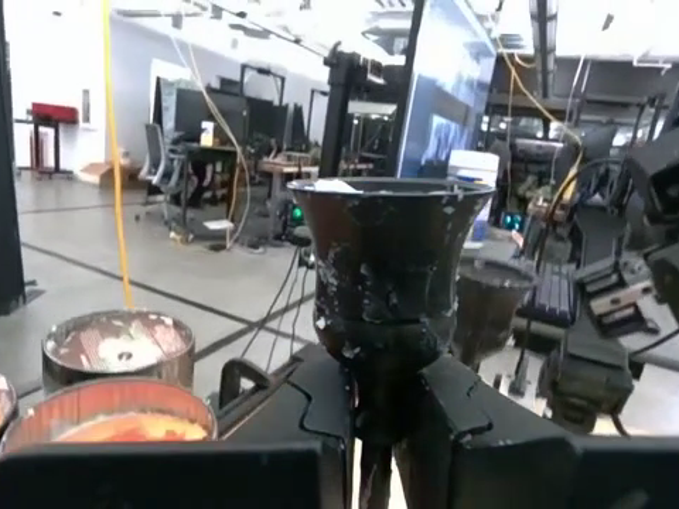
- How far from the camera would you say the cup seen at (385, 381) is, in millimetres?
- 81 millimetres
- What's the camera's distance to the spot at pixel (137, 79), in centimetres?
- 507 centimetres
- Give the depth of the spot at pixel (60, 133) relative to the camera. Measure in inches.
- 205 inches
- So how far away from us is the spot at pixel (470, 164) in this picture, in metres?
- 1.08 metres
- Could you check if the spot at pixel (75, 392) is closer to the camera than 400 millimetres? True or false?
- true
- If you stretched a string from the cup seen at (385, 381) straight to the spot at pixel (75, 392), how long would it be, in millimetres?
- 161 millimetres
